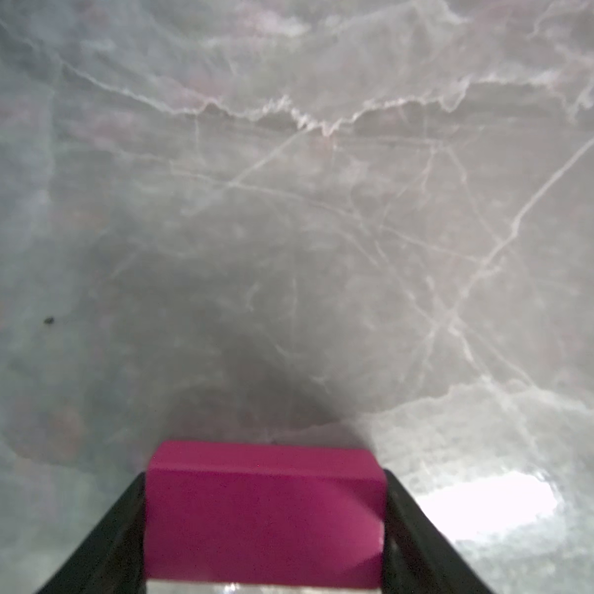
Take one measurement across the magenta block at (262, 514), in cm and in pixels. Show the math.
Real size ≈ 5.8 cm
Edges: (146, 509), (383, 520)
Size in pixels = √((383 − 146)² + (520 − 509)²) = 237 px
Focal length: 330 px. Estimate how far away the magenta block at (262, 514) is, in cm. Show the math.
Depth = focal length × real size / size in pixels = 330 × 5.8 / 237 = 8.1 cm
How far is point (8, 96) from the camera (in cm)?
9.5
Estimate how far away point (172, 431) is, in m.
0.10
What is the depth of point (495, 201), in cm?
9.5
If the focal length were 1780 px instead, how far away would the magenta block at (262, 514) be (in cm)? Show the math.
Depth = focal length × real size / size in pixels = 1780 × 5.8 / 237 = 43.6 cm
